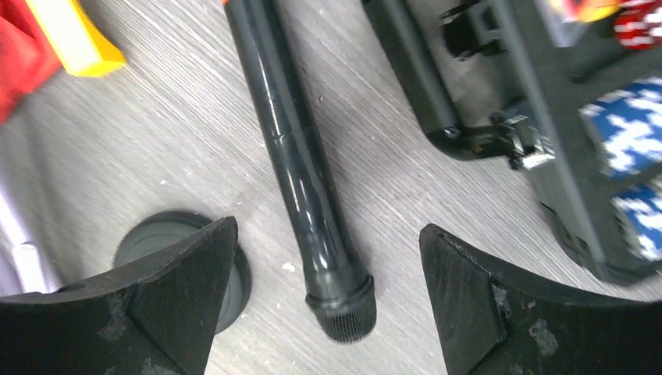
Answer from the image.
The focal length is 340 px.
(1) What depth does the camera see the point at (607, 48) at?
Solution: Approx. 163 millimetres
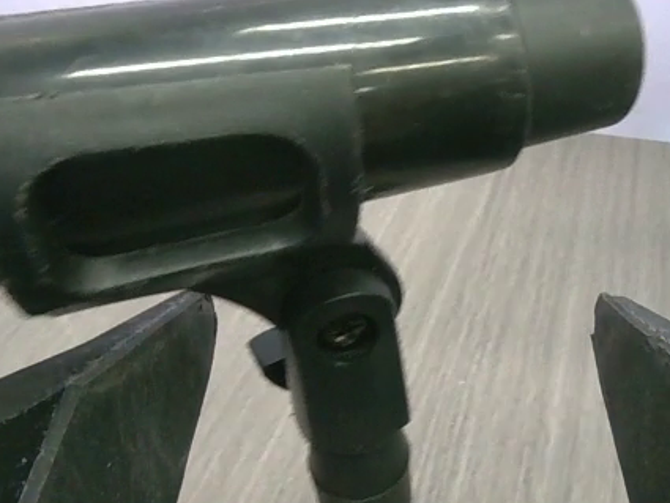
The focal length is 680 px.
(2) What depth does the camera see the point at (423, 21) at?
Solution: Approx. 89 millimetres
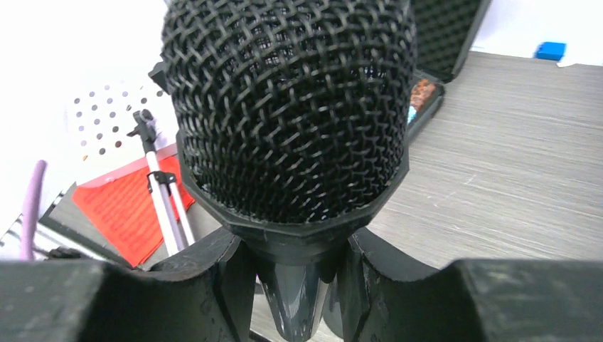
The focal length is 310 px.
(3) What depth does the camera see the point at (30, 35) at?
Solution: Approx. 680 millimetres
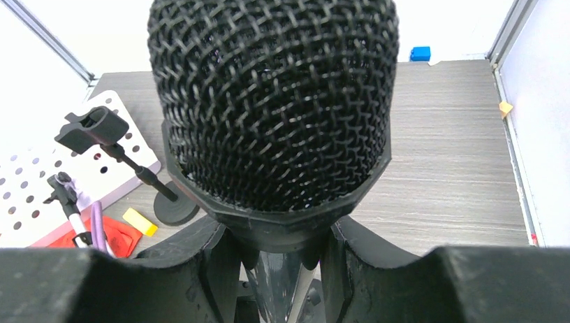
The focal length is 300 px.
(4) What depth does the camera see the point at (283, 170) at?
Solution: Approx. 67 millimetres
